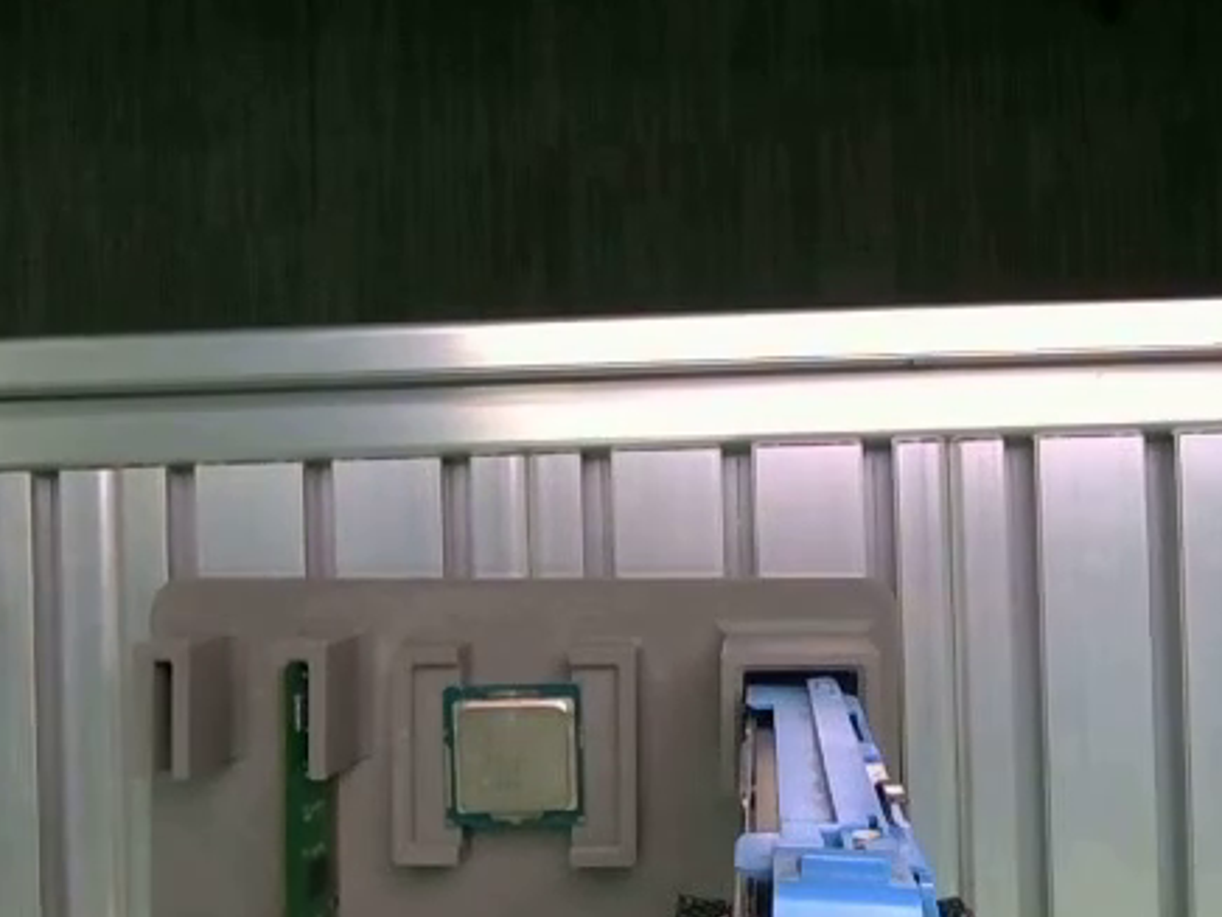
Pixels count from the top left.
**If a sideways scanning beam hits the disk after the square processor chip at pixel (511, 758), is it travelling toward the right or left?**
right

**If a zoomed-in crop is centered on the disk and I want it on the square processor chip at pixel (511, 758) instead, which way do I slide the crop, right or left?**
left

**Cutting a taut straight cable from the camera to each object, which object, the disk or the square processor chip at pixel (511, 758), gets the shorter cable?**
the disk

